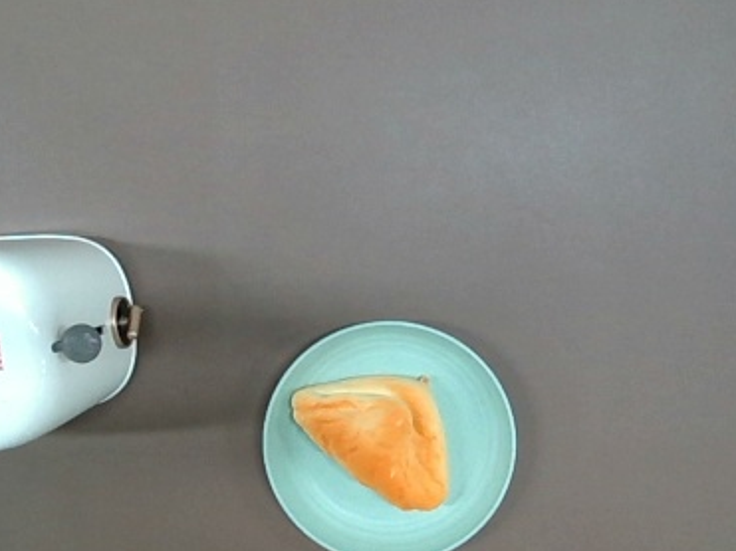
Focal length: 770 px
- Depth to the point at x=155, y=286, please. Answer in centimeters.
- around 62.1 cm
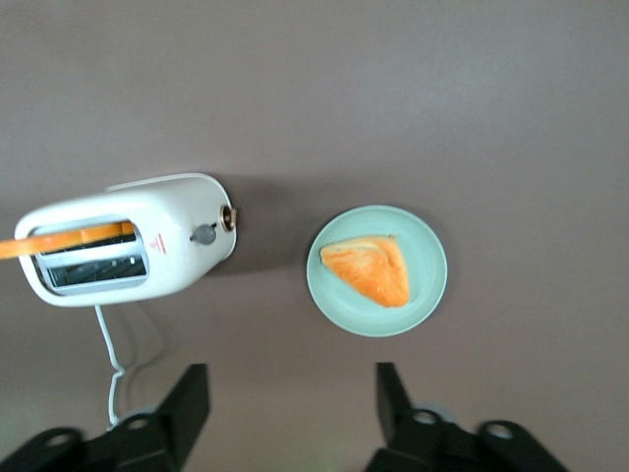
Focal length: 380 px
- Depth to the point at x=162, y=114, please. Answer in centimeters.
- around 54.9 cm
